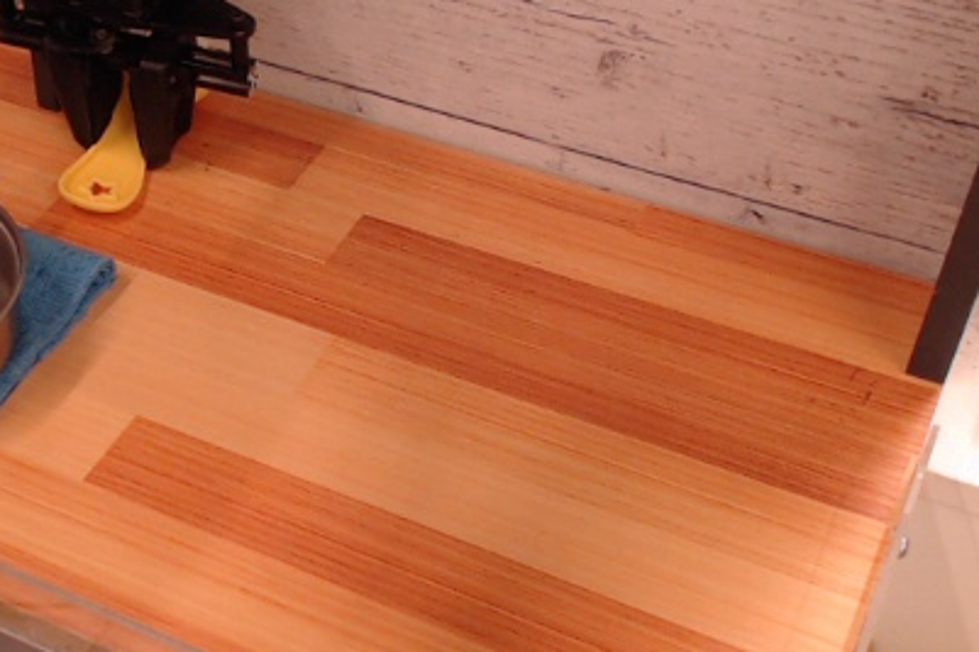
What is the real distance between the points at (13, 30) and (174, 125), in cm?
7.0
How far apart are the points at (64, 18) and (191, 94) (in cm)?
5.5
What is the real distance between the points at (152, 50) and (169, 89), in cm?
1.7
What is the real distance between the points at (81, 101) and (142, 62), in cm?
3.4
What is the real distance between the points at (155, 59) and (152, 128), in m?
0.031
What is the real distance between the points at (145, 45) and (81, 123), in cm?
4.3
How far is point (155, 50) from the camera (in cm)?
53.1
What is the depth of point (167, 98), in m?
0.536
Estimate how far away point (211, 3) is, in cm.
52.5
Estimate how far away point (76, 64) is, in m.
0.541
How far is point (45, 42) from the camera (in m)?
0.537
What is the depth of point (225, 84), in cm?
53.4
